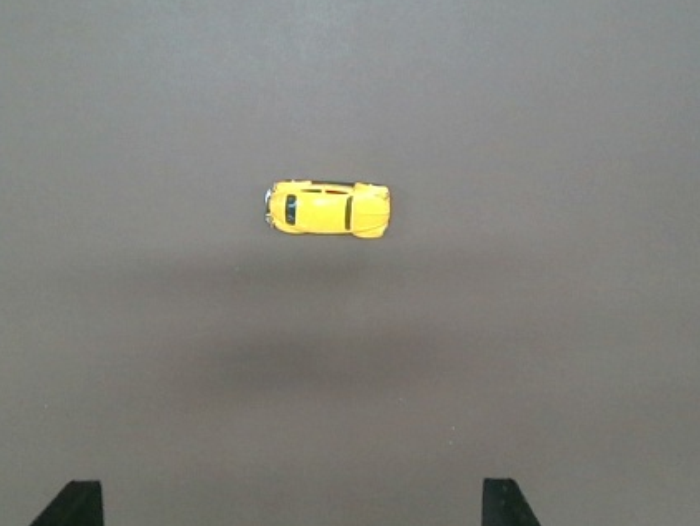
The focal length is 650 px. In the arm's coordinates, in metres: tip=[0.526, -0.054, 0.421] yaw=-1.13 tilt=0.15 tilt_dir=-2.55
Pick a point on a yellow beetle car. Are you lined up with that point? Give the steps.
Yellow beetle car: pixel (302, 206)
Going straight down, the gripper lands at: (311, 210)
Offset right in the picture ≈ -0.007 m
Offset up in the picture ≈ 0.003 m
Picture right, in the arm's axes = (cos(yaw), sin(yaw)) = (cos(-1.13), sin(-1.13)) = (0.427, -0.904)
Picture up, in the arm's axes = (-sin(yaw), cos(yaw)) = (0.904, 0.427)
Move = offset right · picture right + offset up · picture up = -0.007 · (0.427, -0.904) + 0.003 · (0.904, 0.427) = (0.000, 0.008) m
Goal = tip + move = (0.526, -0.054) + (0.000, 0.008) = (0.526, -0.046) m
Distance to move = √(0.000² + 0.008²) = 0.008 m
Lined up (within 0.02 m)? 0.008 < 0.02, so yes
